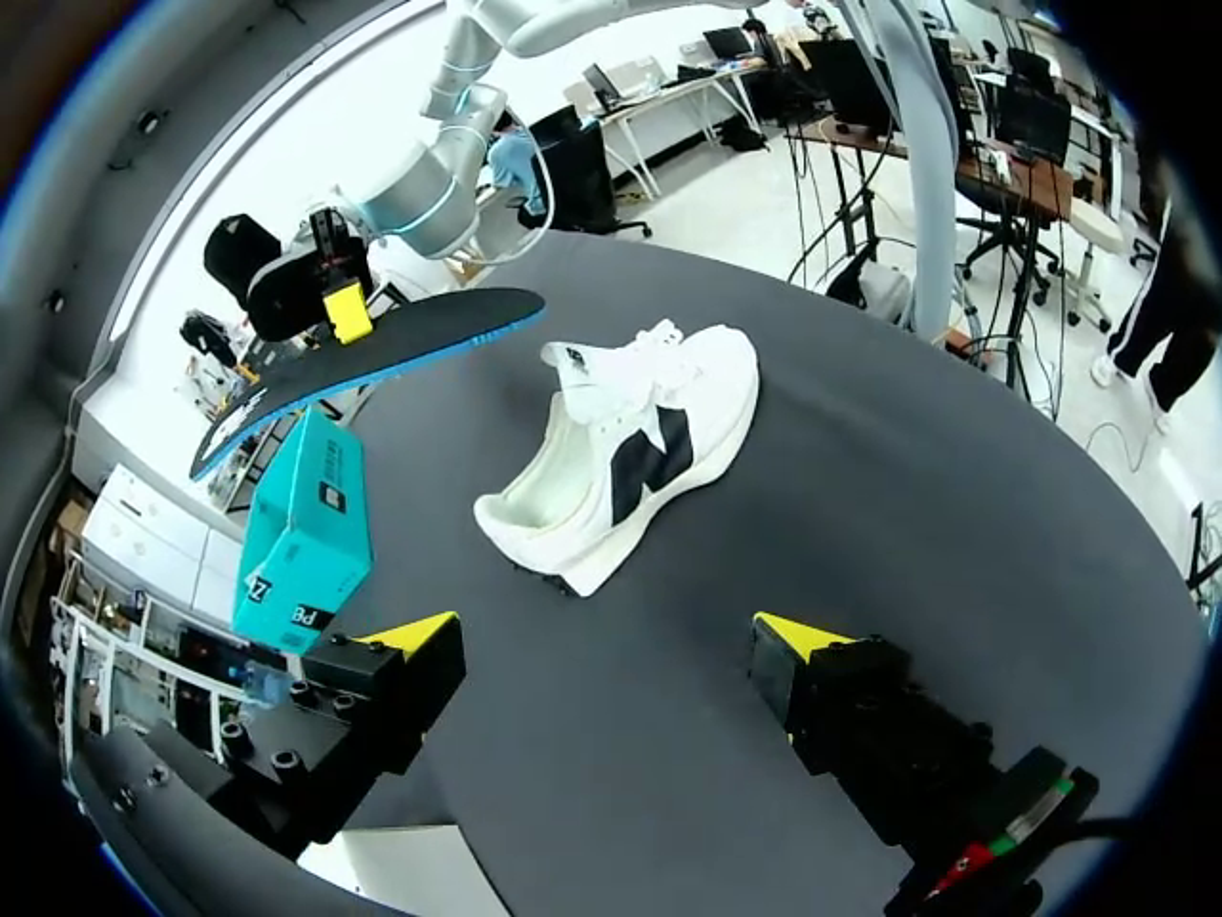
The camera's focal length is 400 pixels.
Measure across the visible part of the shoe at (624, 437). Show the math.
Actual size ≈ 24.0 cm
Endpoints: (562, 579), (673, 327)
Size in pixels = sqrt((673 - 562)^2 + (579 - 327)^2) = 275 px
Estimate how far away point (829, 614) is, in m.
0.24
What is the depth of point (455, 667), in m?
0.10
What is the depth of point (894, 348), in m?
0.31
